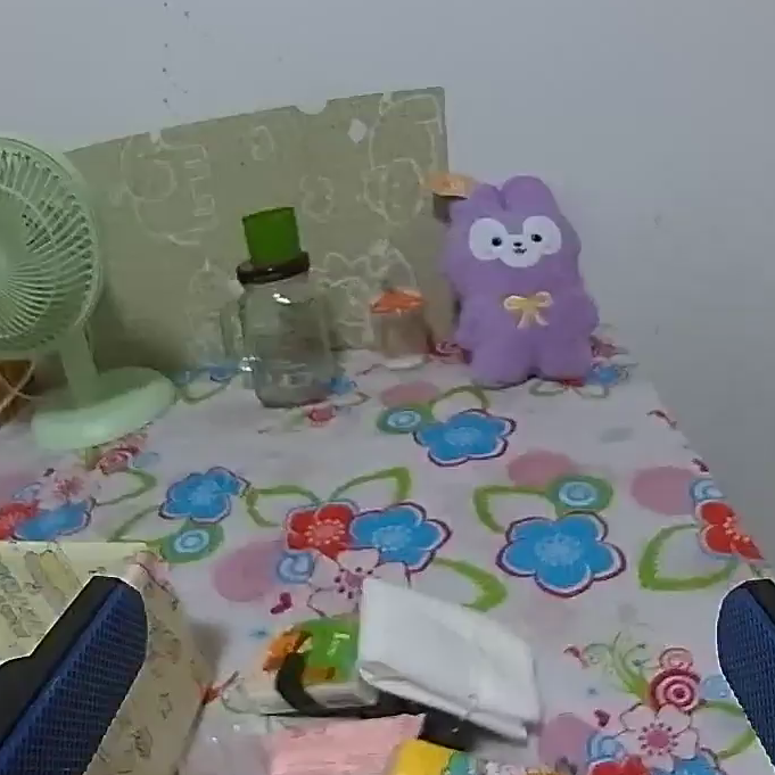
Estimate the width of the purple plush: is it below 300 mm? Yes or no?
yes
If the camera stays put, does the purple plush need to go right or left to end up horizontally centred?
left
